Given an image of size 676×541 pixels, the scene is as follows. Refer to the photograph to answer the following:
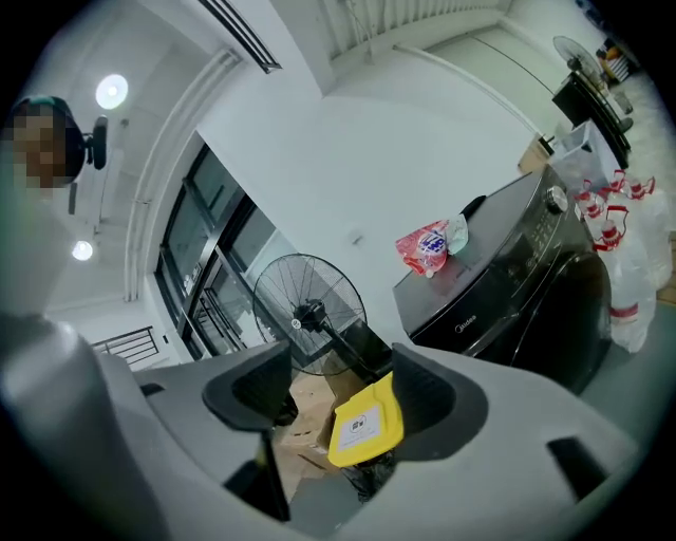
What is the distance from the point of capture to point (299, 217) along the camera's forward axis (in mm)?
1193

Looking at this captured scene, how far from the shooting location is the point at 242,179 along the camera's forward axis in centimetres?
132.8

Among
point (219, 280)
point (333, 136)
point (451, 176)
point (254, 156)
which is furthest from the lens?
point (219, 280)

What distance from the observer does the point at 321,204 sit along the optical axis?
3.739 ft

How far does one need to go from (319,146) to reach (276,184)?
0.482 m

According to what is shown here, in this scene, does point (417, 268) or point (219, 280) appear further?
point (219, 280)

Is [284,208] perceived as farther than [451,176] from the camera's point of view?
Yes

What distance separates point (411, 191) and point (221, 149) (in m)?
2.202

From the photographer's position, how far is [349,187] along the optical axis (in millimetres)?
1078

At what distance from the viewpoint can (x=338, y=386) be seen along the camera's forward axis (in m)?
1.052

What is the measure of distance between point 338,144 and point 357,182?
0.378 metres

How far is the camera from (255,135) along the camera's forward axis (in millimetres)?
1257

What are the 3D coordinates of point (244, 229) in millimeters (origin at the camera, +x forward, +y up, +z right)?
(1838, 481, -1212)

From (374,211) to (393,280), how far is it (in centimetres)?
49.1

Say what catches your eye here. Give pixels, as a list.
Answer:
- yellow lid [363,423]

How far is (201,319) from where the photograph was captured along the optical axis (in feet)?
6.961

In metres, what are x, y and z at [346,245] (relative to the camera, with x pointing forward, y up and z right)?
(1.122, 0.154, 0.056)

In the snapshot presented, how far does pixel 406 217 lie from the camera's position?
0.997 meters
